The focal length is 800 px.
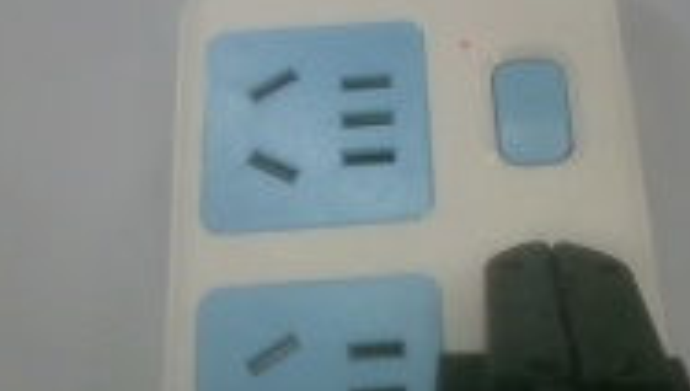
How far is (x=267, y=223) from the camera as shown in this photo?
121mm

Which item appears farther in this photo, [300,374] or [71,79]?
[71,79]

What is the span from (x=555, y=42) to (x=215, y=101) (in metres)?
0.054

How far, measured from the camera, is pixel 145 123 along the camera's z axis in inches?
6.42

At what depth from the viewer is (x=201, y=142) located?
0.128 metres

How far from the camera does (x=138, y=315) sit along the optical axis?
0.149 metres

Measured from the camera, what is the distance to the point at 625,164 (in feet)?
0.384

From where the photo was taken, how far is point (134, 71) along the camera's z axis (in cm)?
16.8

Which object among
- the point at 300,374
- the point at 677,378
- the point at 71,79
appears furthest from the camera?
the point at 71,79

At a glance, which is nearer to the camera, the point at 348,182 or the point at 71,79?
the point at 348,182

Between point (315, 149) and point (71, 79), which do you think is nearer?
point (315, 149)

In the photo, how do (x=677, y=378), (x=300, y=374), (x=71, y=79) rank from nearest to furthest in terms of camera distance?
(x=677, y=378) < (x=300, y=374) < (x=71, y=79)

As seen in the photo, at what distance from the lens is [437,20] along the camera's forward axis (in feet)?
0.427

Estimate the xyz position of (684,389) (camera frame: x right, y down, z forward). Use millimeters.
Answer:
(34, 19, 75)

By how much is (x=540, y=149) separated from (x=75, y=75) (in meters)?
0.097

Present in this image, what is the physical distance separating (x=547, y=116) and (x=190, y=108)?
0.182 ft

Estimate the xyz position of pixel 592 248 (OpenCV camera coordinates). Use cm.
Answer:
(3.6, 0.8, 11.2)

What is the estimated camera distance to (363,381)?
11.0 centimetres

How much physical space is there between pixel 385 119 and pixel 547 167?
2.6cm

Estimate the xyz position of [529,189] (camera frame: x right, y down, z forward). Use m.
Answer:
(0.028, -0.001, 0.117)

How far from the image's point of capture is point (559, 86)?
123mm
